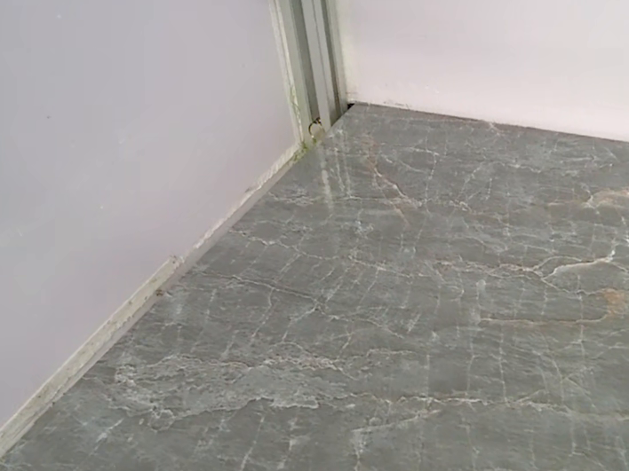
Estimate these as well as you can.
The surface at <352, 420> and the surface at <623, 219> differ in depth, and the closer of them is the surface at <352, 420>.
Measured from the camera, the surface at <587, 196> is 34 cm away.
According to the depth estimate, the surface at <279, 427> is 25 cm from the camera.
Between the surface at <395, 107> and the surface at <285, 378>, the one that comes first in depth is the surface at <285, 378>.
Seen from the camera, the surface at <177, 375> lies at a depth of 29 cm.
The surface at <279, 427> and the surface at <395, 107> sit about 32 cm from each other.
